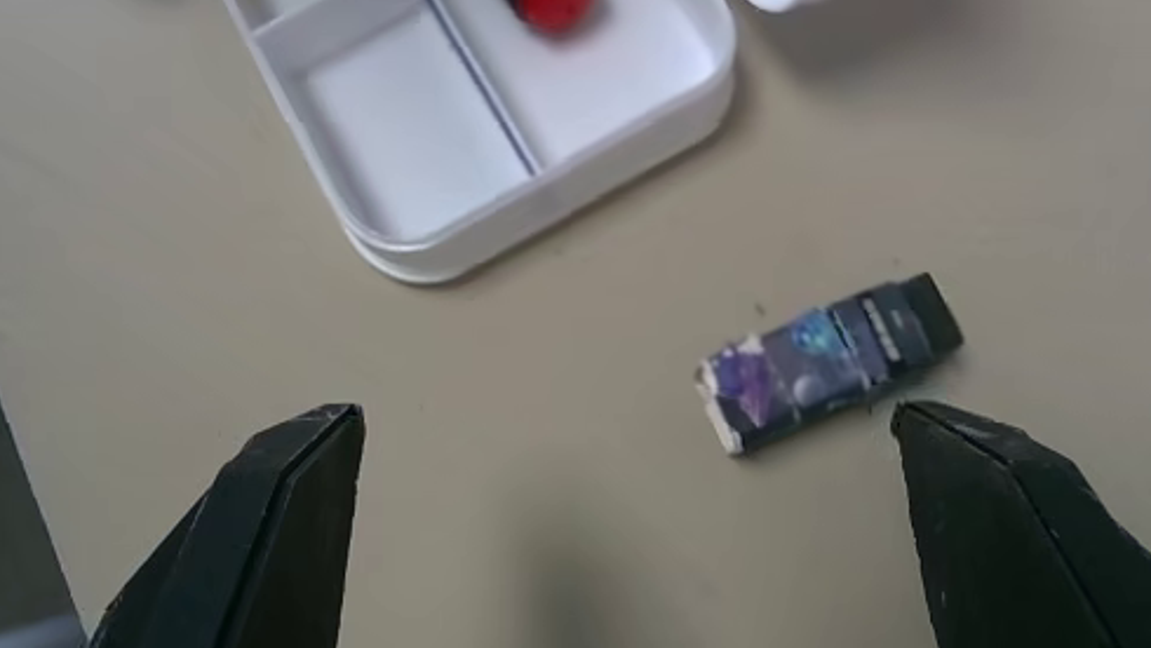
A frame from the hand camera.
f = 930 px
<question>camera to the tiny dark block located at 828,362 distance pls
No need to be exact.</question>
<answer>0.16 metres</answer>
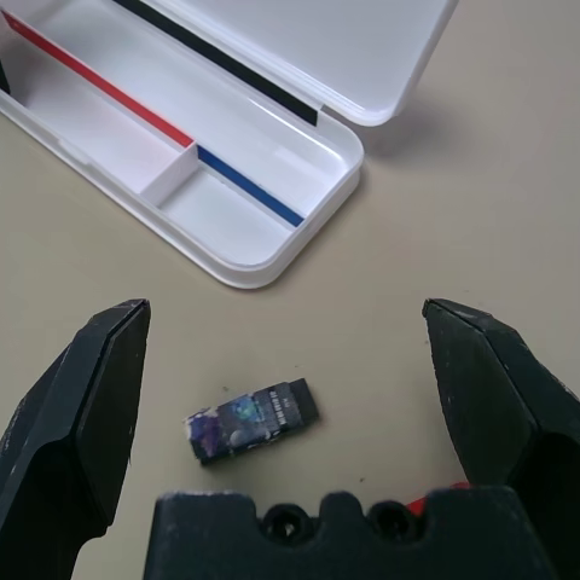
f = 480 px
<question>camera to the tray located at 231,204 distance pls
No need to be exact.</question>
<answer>0.20 metres</answer>
